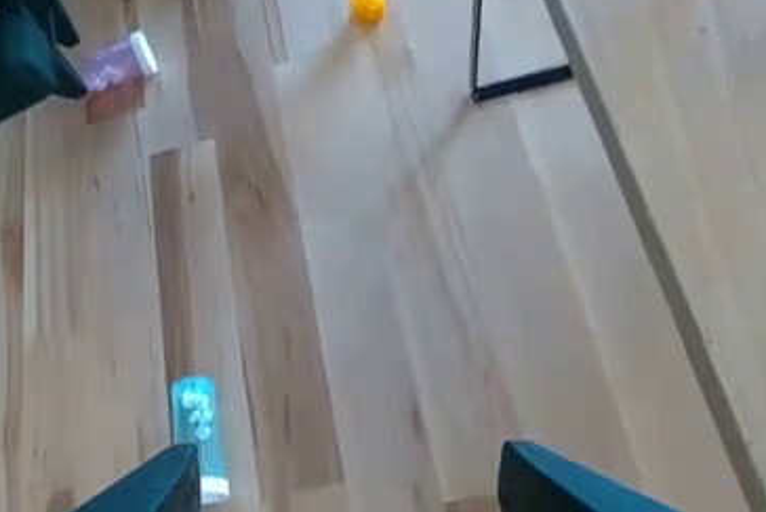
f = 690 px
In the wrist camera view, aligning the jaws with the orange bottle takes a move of 0.038 m right and 0.104 m up.
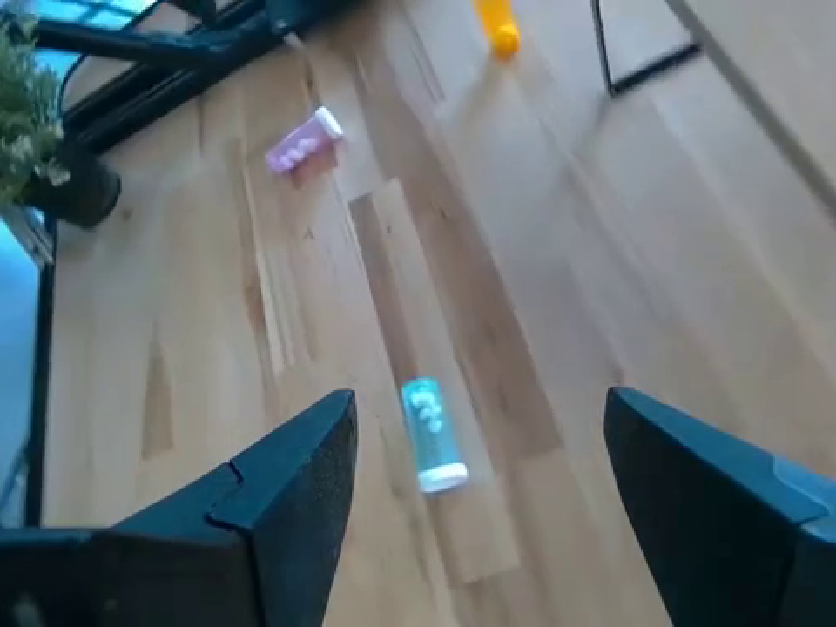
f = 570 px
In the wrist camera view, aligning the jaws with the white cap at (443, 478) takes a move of 0.007 m left and 0.142 m down.
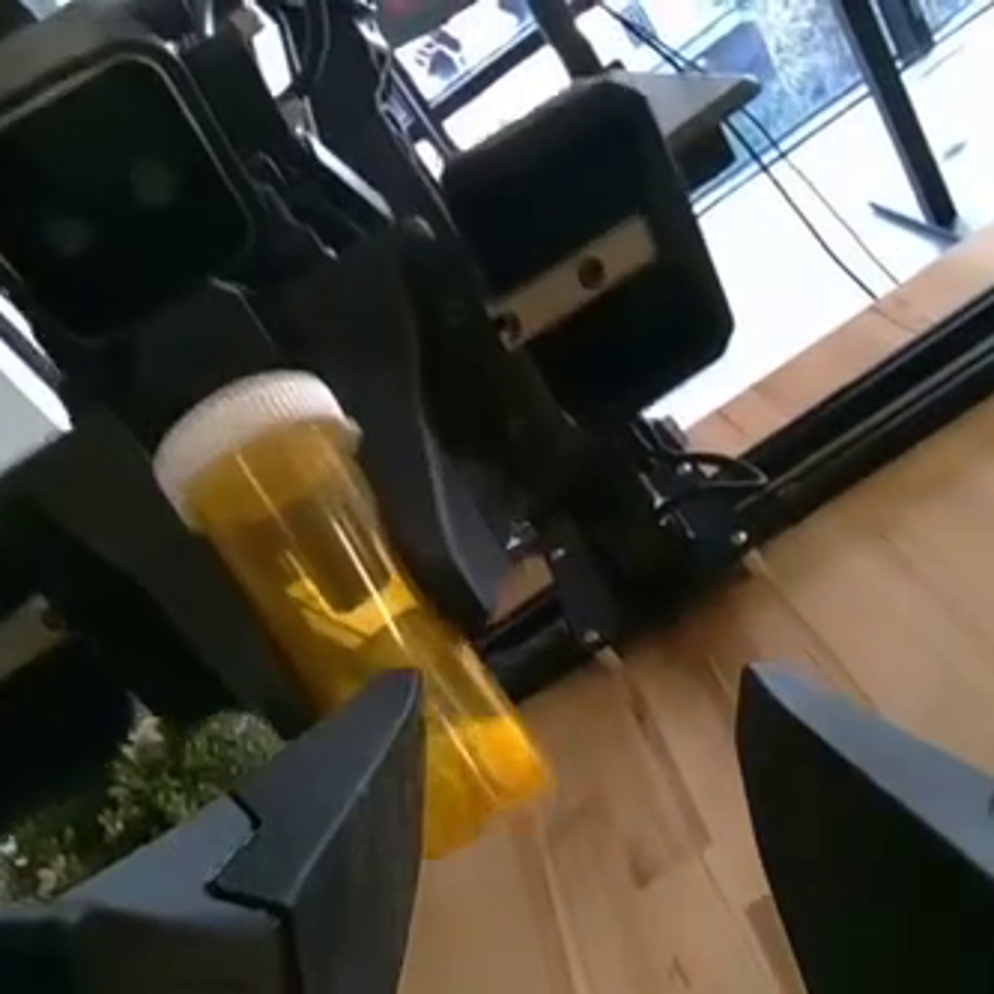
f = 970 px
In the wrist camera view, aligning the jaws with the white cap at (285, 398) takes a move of 0.038 m left and 0.030 m up.
